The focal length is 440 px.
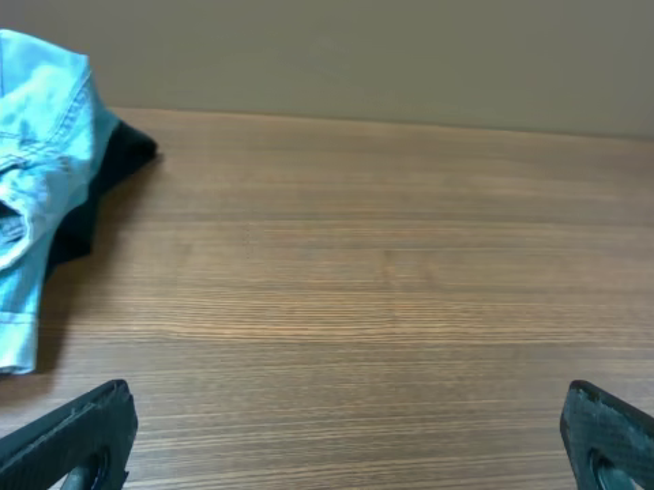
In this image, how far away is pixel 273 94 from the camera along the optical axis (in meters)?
0.587

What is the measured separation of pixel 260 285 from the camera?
1.138ft

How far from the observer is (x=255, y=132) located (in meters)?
0.556

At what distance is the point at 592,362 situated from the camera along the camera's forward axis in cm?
30.3

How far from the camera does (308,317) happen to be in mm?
323

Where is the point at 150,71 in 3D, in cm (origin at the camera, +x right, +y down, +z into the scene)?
(-22.0, -21.8, 56.5)

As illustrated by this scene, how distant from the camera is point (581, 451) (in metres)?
0.085

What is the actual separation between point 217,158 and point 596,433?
1.542 feet

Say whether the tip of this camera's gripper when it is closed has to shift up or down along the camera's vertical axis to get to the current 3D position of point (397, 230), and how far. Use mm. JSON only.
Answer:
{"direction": "up", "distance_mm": 47}

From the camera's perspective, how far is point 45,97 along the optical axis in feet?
1.210

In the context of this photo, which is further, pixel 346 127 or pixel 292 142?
pixel 346 127

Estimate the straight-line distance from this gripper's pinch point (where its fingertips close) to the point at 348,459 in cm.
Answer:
17.1

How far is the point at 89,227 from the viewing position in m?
0.373

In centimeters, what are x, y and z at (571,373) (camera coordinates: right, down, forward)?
(17.0, 8.9, 29.5)

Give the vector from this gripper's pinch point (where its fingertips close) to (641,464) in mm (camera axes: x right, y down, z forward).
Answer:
(46, 1, -28)

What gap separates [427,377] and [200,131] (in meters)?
0.409

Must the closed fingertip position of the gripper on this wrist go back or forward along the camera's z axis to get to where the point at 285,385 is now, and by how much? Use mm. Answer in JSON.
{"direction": "forward", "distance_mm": 183}

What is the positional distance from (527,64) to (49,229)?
0.564 meters

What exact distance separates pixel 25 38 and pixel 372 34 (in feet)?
1.166

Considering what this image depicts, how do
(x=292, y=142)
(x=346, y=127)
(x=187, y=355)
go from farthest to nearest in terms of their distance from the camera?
(x=346, y=127), (x=292, y=142), (x=187, y=355)

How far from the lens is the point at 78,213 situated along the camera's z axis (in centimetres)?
36.5

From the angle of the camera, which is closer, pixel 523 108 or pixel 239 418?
pixel 239 418

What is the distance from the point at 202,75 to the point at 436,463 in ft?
1.700

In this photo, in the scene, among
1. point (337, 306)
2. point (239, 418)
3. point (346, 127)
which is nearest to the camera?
point (239, 418)

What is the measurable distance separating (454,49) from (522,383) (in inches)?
16.92

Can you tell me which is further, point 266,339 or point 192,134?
point 192,134

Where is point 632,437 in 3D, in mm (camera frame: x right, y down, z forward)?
(50, 32, 69)
